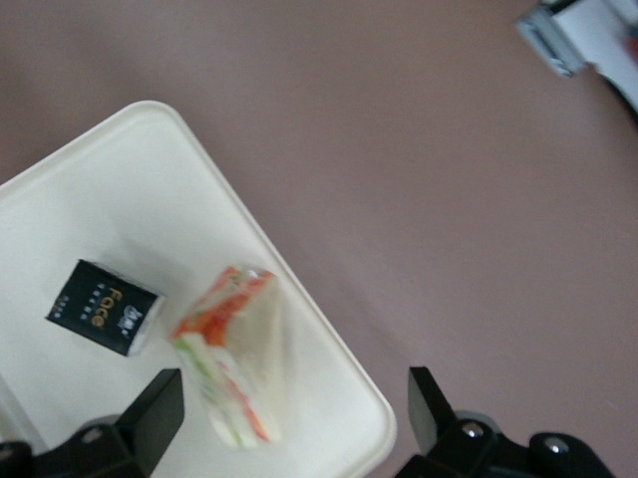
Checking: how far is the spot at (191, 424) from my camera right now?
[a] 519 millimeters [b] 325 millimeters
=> b
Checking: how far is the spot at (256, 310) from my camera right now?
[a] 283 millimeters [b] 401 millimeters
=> a
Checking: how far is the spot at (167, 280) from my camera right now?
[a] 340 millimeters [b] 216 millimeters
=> a
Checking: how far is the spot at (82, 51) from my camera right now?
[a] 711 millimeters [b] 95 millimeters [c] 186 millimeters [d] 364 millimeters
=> d
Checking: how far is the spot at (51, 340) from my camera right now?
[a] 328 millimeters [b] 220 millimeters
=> a
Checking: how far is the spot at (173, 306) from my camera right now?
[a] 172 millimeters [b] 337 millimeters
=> b
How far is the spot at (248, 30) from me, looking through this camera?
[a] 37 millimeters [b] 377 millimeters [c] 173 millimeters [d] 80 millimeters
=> b
